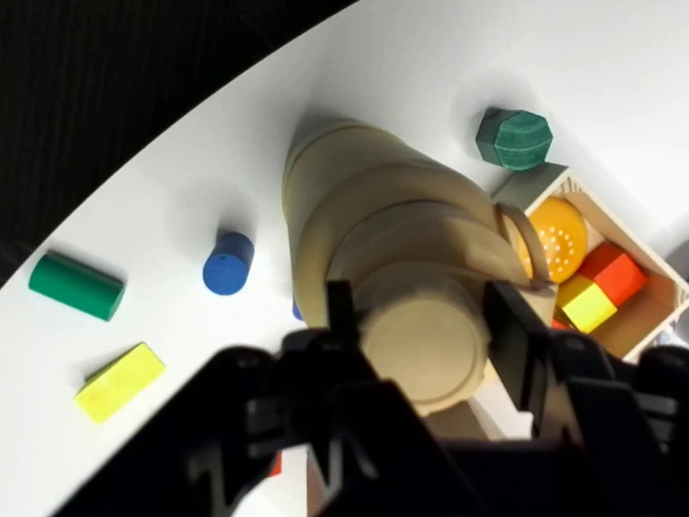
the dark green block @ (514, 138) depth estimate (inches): 14.8
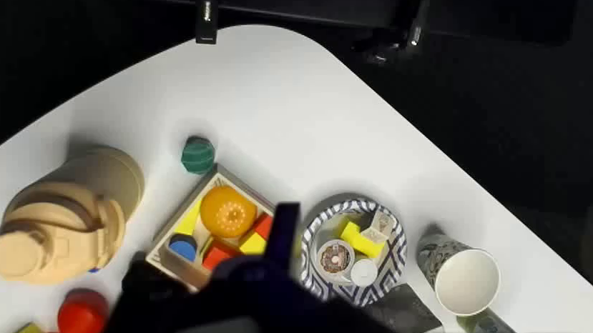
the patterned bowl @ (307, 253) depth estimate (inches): 27.5
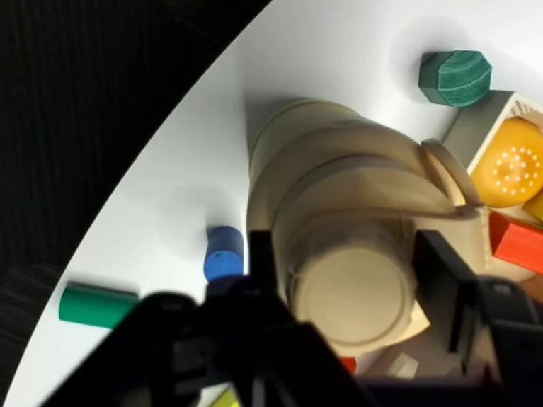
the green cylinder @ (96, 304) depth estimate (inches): 16.4
